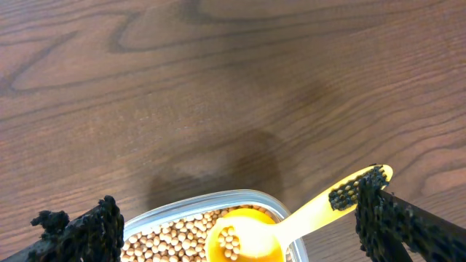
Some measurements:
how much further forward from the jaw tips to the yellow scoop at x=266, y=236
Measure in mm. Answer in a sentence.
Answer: The fingertips would draw even with the yellow scoop at x=266, y=236 after a forward move of 57 millimetres.
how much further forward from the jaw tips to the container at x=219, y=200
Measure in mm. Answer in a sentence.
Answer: The fingertips would draw even with the container at x=219, y=200 after a forward move of 73 millimetres.
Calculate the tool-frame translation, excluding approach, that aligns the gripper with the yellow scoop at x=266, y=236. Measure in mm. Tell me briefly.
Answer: Shift 27 millimetres right and 77 millimetres down.
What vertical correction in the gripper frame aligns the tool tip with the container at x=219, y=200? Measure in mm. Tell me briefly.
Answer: Shift 55 millimetres down.
